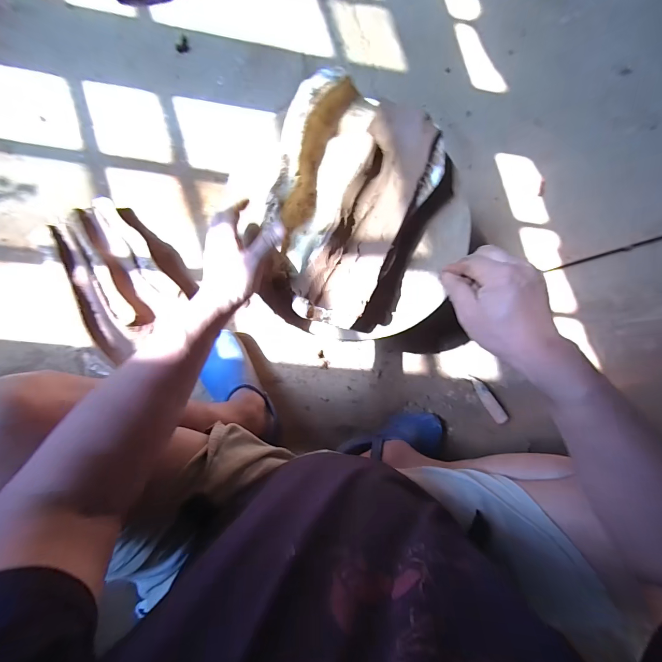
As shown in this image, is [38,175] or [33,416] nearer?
[33,416]

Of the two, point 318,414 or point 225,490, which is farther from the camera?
point 318,414

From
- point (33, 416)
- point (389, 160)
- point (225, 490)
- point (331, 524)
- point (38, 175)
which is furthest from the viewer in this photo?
point (38, 175)

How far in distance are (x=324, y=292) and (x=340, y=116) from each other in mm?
278

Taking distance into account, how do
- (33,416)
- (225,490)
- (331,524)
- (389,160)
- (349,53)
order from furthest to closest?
1. (349,53)
2. (389,160)
3. (225,490)
4. (33,416)
5. (331,524)

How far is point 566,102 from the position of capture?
3.151ft

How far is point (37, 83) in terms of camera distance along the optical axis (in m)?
0.734

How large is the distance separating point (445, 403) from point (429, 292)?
15.83 inches

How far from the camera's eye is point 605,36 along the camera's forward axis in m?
0.973

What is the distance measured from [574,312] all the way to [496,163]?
0.458 m

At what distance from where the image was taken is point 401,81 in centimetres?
87.1

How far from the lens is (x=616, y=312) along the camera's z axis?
36.45 inches

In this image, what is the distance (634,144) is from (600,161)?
0.083 m

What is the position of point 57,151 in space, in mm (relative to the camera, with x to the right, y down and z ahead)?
(-614, -403, 737)

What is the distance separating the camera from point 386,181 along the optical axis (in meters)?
0.505

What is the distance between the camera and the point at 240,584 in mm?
197

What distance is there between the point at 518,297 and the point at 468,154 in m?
0.754

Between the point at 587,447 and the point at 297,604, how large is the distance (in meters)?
0.289

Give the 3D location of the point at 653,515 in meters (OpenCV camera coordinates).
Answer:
(0.271, 0.155, 0.276)

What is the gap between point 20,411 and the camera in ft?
0.957

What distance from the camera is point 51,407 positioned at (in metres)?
0.310

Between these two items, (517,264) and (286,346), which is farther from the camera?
(286,346)

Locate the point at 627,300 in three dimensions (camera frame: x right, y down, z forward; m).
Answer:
(0.835, -0.087, 0.925)
